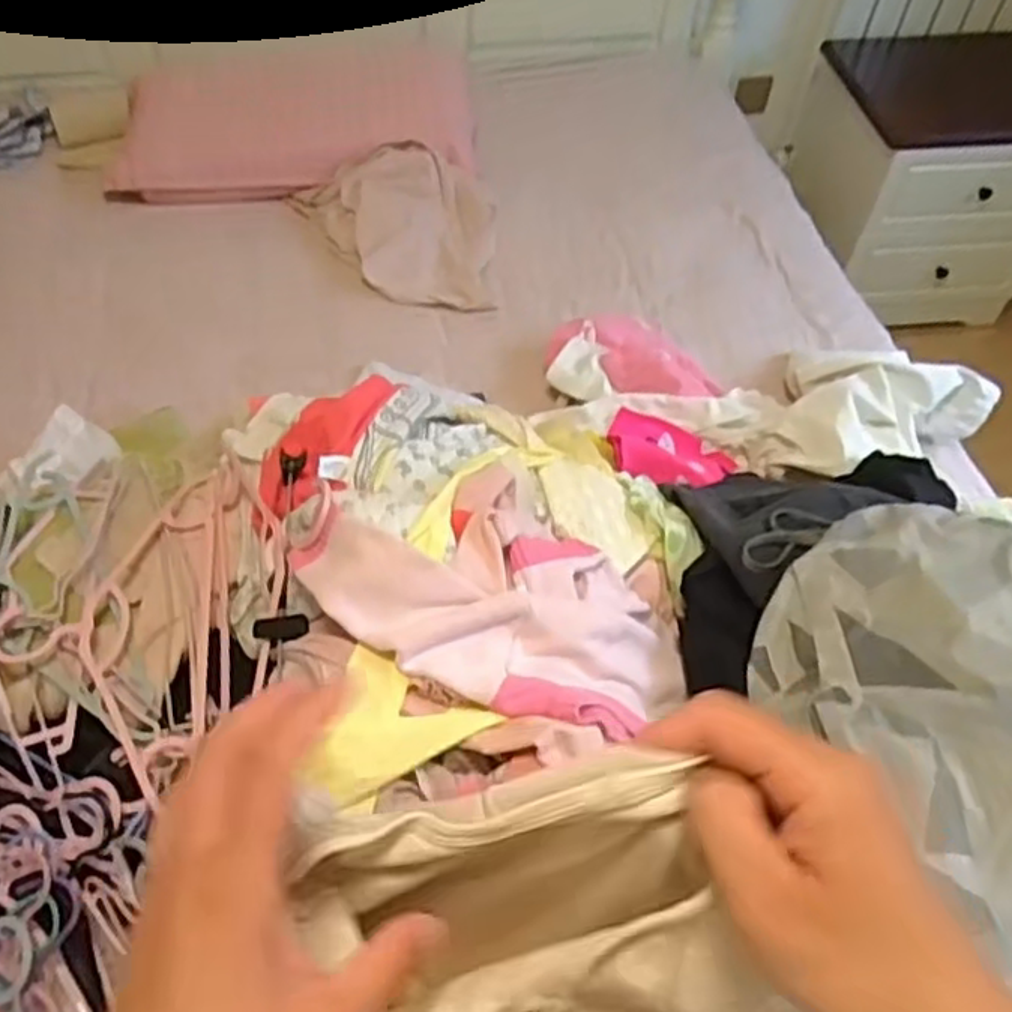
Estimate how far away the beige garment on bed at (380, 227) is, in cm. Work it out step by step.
Edges: (290, 203), (493, 203)
True size: about 34.5 cm
Size in pixels = 493 - 290 = 203 px
Focal length: about 930 px
Depth = focal length * true size / size in pixels = 930 * 34.5 / 203 = 158.1 cm
